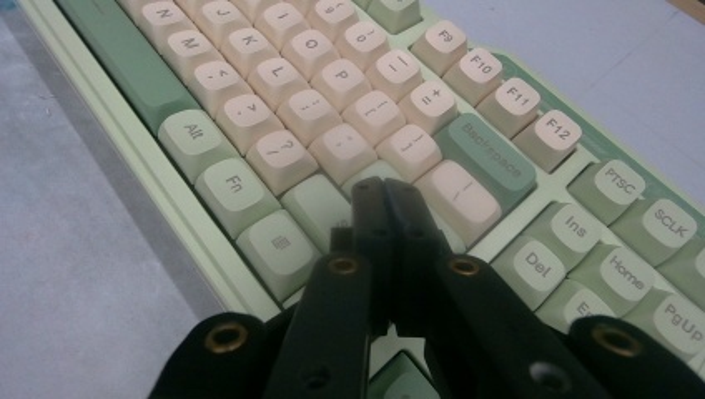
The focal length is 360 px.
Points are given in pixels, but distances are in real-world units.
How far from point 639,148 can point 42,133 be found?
27.8cm

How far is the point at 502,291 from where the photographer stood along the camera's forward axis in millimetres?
64

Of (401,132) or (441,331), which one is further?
(401,132)

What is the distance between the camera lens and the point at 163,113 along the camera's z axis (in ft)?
0.389

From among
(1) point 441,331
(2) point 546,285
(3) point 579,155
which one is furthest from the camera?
(3) point 579,155

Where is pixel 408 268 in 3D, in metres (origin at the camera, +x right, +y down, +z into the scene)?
(0.012, 0.014, 0.075)

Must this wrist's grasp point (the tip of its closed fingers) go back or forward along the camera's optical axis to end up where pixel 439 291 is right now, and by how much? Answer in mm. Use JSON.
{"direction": "back", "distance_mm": 43}

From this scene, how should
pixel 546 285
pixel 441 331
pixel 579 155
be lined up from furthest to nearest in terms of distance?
pixel 579 155, pixel 546 285, pixel 441 331

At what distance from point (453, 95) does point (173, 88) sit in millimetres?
102

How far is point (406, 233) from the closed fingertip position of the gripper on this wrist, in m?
0.036

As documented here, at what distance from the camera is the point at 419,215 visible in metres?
0.083

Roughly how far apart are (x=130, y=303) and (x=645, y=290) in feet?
0.520

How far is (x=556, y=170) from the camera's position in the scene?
0.436 feet

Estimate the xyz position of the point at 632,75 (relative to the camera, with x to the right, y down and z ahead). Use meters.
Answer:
(0.175, -0.077, 0.224)

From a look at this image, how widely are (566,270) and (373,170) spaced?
2.68 inches

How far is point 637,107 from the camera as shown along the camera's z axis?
0.688 ft

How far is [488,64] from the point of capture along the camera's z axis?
0.458 ft

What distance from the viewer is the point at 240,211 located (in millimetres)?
104

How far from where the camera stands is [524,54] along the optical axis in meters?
0.215

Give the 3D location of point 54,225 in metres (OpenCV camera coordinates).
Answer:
(-0.100, 0.009, 0.121)

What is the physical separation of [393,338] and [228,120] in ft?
0.275

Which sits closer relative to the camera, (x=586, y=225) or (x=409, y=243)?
(x=409, y=243)

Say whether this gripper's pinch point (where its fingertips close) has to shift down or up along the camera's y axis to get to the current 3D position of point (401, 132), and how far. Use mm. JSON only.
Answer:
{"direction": "up", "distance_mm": 30}

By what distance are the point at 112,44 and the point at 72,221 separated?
64mm

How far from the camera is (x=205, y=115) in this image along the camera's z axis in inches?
4.71

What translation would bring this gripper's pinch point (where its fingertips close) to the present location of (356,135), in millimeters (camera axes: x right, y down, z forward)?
(-7, -28, 10)

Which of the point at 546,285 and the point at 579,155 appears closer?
the point at 546,285
